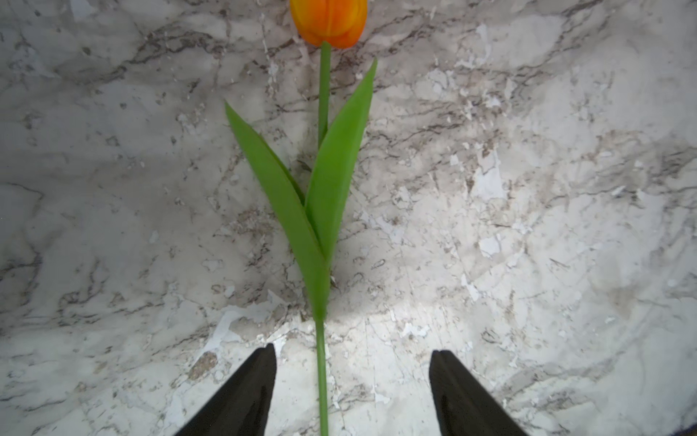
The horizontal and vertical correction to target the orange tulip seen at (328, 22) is 10 mm left and 111 mm up.
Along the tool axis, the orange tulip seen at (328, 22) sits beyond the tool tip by 61 mm.
